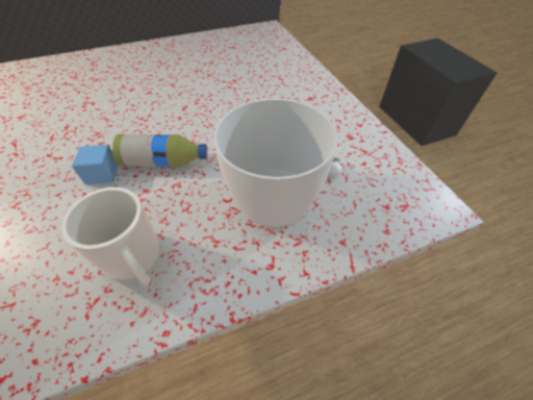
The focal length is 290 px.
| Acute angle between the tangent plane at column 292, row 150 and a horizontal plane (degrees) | 78° |
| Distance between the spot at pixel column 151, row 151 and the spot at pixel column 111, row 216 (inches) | 5.8 in |
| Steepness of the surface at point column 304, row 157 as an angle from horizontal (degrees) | 78° |
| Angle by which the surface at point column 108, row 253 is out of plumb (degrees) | 1° |
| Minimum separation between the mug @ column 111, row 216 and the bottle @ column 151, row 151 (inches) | 5.1 in |
